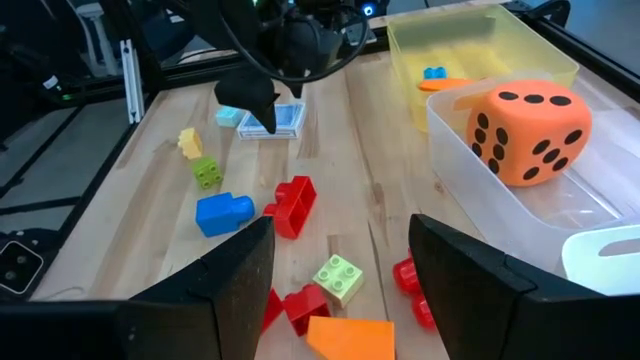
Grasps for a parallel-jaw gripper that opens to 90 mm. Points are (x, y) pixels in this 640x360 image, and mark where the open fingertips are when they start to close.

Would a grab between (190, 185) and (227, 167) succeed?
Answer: Yes

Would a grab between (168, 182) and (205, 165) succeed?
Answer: No

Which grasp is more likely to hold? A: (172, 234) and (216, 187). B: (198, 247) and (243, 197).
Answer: B

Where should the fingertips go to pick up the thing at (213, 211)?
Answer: [[195, 228], [264, 206]]

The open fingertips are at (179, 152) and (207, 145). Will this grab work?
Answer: Yes

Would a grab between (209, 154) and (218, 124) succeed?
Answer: No

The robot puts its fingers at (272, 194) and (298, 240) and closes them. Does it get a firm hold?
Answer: Yes

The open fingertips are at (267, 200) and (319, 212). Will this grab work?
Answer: Yes

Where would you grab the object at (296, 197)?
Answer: [[263, 234], [322, 185]]

